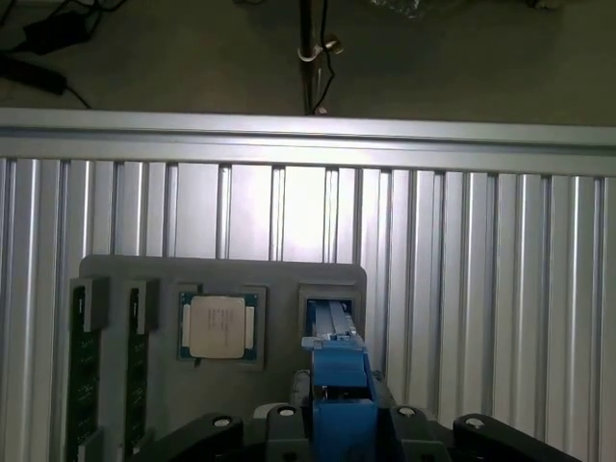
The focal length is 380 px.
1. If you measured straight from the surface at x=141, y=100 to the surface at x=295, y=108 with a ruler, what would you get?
45.0 cm.
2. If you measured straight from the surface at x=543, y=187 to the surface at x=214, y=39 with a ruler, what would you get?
108.6 cm.
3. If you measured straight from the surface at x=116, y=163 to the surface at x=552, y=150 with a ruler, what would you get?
32.7 cm.
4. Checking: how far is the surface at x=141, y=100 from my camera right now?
109.7 cm.
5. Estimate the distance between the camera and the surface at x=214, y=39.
110.9 cm.
